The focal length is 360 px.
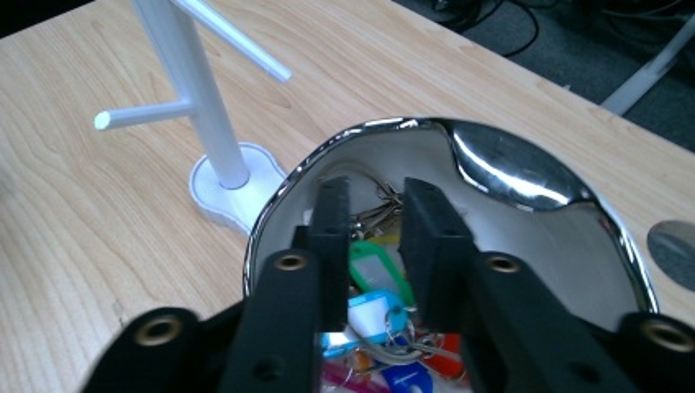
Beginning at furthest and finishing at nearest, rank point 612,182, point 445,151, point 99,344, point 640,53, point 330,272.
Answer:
point 640,53 → point 612,182 → point 99,344 → point 445,151 → point 330,272

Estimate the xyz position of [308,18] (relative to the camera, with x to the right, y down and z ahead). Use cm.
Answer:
(-3.8, -17.7, 35.3)

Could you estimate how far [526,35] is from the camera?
1.375 meters

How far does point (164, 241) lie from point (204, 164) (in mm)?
56

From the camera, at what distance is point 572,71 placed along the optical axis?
126.5 centimetres

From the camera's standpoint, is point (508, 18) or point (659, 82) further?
point (508, 18)

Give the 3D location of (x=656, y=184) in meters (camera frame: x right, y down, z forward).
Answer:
(0.213, -0.008, 0.243)

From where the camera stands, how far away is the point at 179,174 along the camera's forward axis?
0.834 feet

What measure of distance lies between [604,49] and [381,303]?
1614mm

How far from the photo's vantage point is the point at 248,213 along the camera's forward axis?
0.221 metres

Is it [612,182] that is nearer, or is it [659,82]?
[612,182]

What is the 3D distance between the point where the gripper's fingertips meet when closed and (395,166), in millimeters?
42

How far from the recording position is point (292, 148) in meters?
0.267

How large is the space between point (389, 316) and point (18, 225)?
0.830 ft

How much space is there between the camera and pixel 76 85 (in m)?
0.308

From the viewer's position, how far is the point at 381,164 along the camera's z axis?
0.151 metres

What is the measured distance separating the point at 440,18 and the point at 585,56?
556 mm

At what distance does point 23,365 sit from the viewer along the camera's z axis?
7.47 inches

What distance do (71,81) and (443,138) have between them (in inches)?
13.62

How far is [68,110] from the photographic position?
293 millimetres

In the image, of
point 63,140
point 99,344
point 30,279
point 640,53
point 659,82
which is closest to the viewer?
point 99,344

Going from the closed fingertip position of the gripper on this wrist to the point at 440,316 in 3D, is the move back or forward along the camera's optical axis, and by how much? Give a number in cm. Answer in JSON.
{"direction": "back", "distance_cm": 3.2}

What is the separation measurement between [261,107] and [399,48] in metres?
0.138

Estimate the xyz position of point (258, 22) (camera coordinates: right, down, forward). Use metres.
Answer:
(-0.088, -0.174, 0.353)

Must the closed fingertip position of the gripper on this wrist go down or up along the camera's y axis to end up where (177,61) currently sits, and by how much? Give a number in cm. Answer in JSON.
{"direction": "up", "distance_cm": 6.4}

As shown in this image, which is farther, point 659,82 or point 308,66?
point 659,82

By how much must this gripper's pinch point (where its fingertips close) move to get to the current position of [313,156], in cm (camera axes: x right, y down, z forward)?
(-2.2, -2.2, 2.6)
